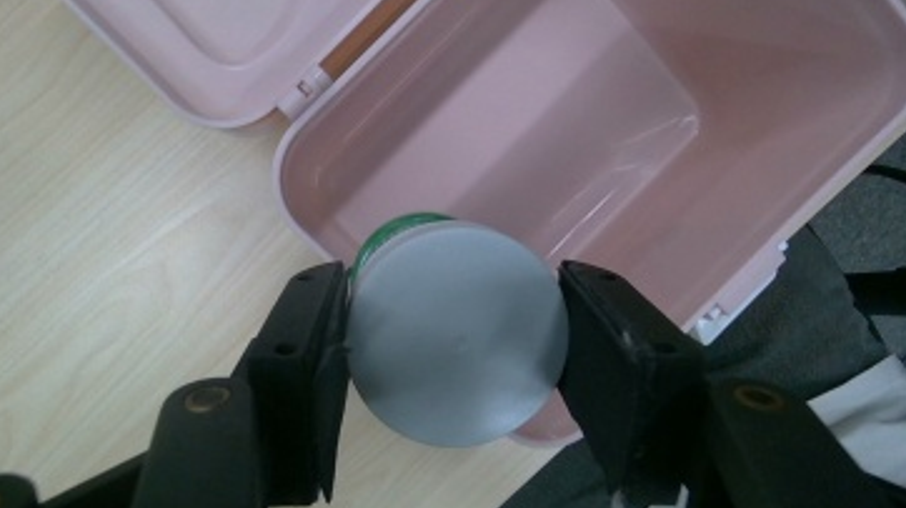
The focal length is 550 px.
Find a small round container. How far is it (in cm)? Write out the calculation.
Pixel: (456, 309)
Endpoints: (348, 321), (567, 343)
Apparent size = √((567 − 348)² + (343 − 321)²) = 220 px
True size ≈ 3.9 cm
Distance = focal length × true size ÷ apparent size = 550 × 3.9 ÷ 220 = 9.8 cm
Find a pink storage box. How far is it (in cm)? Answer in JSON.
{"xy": [634, 113], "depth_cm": 32.2}
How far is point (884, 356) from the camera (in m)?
0.432
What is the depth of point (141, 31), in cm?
20.1
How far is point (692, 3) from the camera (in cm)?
27.4
